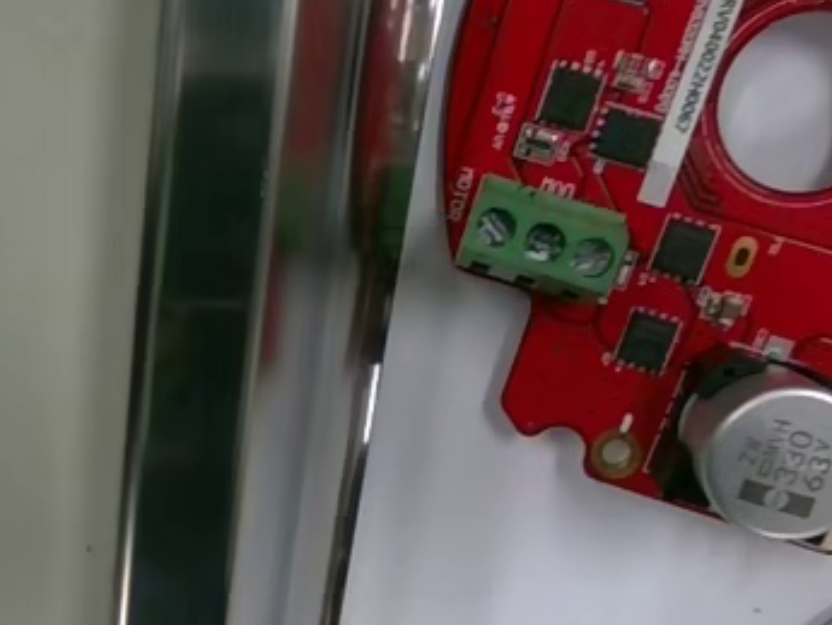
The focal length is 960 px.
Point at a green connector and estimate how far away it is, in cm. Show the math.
Pixel: (529, 237)
Edge pixels: (469, 218), (621, 265)
Span in the image = √((621 - 469)² + (265 - 218)²) = 159 px
True span ≈ 1.5 cm
Distance from the camera = focal length × true span / span in the image = 960 × 1.5 / 159 = 9.1 cm
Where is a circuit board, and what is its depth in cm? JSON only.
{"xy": [582, 136], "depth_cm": 10.3}
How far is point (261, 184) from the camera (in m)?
0.08
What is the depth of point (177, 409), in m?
0.09
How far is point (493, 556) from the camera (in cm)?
12.2
